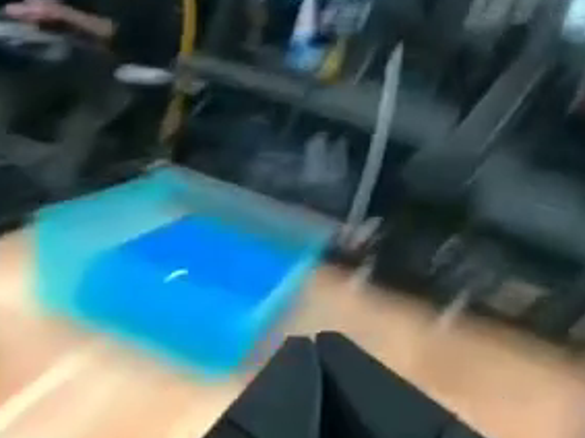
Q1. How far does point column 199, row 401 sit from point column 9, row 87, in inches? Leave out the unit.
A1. 100.5

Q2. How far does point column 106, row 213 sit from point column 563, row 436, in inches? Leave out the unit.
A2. 17.5

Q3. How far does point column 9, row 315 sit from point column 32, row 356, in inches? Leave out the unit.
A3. 2.1

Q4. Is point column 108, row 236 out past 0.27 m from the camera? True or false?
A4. True

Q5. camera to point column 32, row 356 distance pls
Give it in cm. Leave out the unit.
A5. 43.4

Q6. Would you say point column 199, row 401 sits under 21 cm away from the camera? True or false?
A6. False

